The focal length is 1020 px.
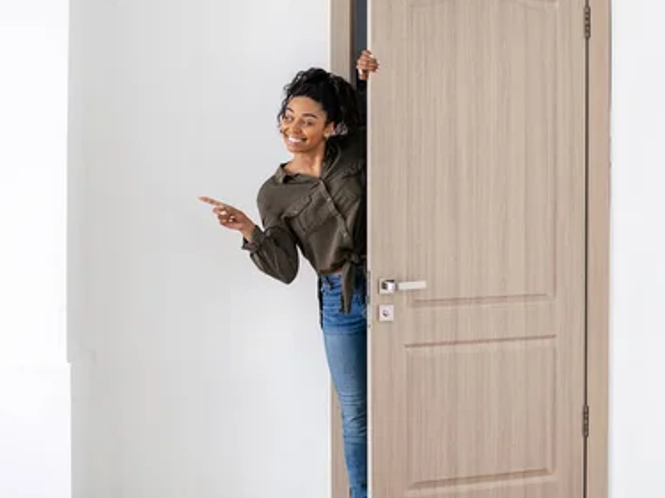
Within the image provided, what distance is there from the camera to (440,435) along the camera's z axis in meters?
3.36

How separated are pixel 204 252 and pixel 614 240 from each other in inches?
56.5

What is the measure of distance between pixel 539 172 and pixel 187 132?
1234mm

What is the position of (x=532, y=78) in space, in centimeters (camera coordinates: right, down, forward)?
(67, -57, 338)

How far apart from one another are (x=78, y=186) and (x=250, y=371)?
87 cm

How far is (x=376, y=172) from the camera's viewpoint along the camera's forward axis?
327 cm

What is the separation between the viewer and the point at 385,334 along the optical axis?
10.8 feet

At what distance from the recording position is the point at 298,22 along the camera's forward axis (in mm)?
3568

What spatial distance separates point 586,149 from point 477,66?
48 cm

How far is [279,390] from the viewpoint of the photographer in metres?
3.62

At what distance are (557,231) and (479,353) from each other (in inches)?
19.6

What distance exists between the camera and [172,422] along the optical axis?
3.65 metres

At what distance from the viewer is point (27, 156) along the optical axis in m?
3.47

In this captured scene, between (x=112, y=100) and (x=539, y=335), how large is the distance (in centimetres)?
170

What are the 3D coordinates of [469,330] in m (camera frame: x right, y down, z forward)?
(0.45, 0.27, 3.35)

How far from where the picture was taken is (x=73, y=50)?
11.5ft

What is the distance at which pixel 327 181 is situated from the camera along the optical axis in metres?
3.35

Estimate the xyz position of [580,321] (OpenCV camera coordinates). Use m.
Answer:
(0.86, 0.25, 3.47)
